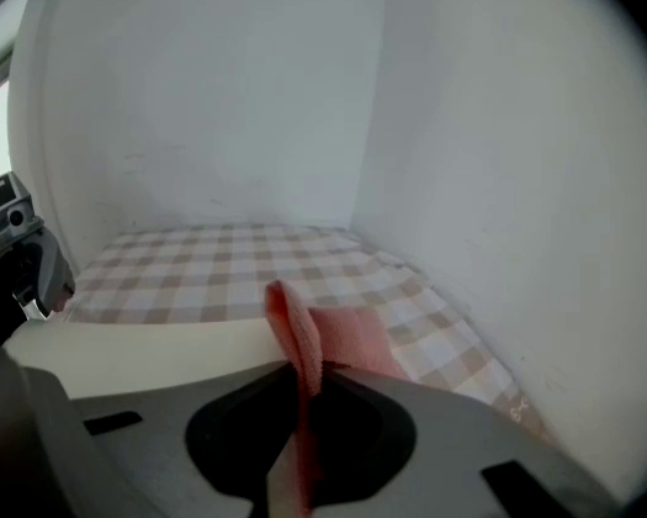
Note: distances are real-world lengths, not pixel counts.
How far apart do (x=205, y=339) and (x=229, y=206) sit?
17.57 inches

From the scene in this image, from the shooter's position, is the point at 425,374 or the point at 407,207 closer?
the point at 425,374

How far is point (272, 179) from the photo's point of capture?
19.12 inches

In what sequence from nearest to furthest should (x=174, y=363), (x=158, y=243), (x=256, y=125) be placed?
(x=174, y=363)
(x=158, y=243)
(x=256, y=125)

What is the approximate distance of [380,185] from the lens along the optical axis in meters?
0.497

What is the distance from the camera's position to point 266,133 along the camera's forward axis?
419 mm

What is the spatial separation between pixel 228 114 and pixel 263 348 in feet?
1.704

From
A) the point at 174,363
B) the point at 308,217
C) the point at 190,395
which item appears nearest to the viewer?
the point at 190,395

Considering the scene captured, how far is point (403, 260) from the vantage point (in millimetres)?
396

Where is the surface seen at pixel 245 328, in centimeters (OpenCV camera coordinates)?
(-6.2, 5.6, 13.6)

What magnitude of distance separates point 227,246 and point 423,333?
1.264ft

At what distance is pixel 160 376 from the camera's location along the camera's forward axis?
0.086 meters

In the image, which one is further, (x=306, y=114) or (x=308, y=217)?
(x=308, y=217)

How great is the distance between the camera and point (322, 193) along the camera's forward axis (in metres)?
0.559

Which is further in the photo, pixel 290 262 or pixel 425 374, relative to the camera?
pixel 290 262

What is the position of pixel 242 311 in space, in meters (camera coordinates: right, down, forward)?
(-0.105, 0.068, 0.221)

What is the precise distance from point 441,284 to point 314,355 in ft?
1.155

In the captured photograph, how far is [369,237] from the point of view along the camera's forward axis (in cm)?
55.8

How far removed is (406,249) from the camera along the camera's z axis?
17.06 inches

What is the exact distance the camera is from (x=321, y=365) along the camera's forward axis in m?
0.092

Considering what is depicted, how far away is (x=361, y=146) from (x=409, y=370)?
1.912ft

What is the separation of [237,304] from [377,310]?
20.3cm

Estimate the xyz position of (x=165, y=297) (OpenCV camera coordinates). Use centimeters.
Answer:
(-22.2, 5.4, 20.7)
